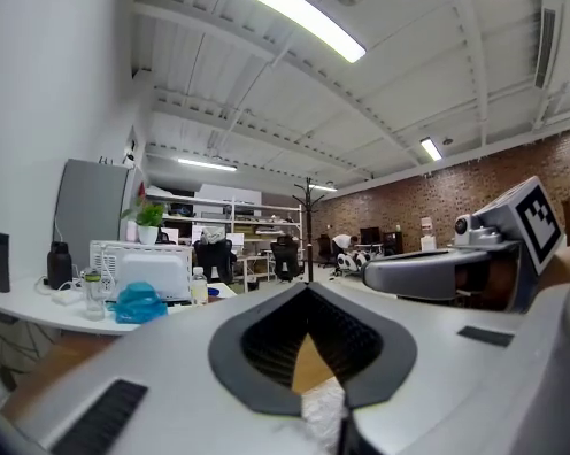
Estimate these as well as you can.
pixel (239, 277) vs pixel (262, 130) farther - pixel (239, 277)
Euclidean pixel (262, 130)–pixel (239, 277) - 276 centimetres
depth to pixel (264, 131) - 269 centimetres
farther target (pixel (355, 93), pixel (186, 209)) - pixel (186, 209)
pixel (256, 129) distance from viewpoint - 262 centimetres
